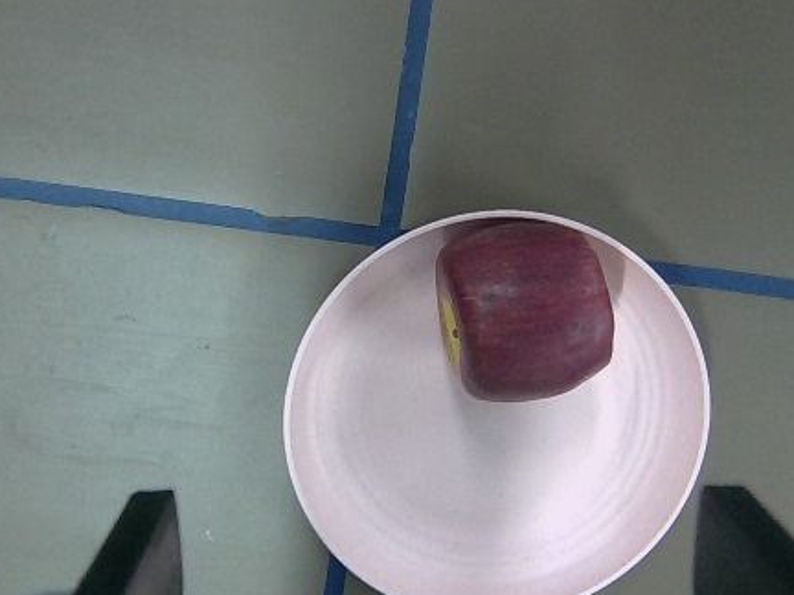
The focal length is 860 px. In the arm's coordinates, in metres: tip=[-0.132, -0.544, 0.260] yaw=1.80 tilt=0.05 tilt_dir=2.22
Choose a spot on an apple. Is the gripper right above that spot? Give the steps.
Apple: pixel (528, 324)
Spot straight below the gripper: (385, 290)
Gap right in the image ≈ 0.055 m
Gap up in the image ≈ -0.004 m
Image right, in the arm's axes = (cos(yaw), sin(yaw)) = (cos(1.80), sin(1.80)) = (-0.227, 0.974)
Image up, in the arm's axes = (-sin(yaw), cos(yaw)) = (-0.974, -0.227)
Move = gap right × image right + gap up × image up = 0.055 × (-0.227, 0.974) + (-0.004) × (-0.974, -0.227) = (-0.009, 0.054) m
New position = tip + move = (-0.132, -0.544) + (-0.009, 0.054) = (-0.141, -0.490) m
Distance to move = √((-0.009)² + 0.054²) = 0.055 m
Lined up (within 0.02 m)? 0.055 ≥ 0.02, so no
